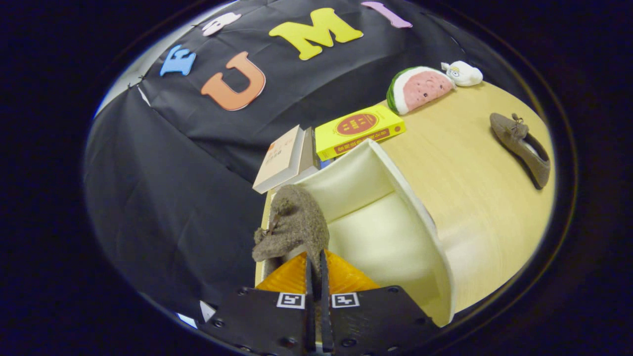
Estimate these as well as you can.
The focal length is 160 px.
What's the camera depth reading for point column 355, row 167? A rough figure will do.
It's about 22 centimetres away.
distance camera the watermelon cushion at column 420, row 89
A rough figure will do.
35 centimetres or so.
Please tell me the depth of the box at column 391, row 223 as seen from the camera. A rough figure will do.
About 26 centimetres.
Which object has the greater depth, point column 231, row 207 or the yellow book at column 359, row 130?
Point column 231, row 207 sits farther back.
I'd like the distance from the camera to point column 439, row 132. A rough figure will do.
It's 31 centimetres away.
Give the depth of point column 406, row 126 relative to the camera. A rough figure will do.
It's about 40 centimetres away.
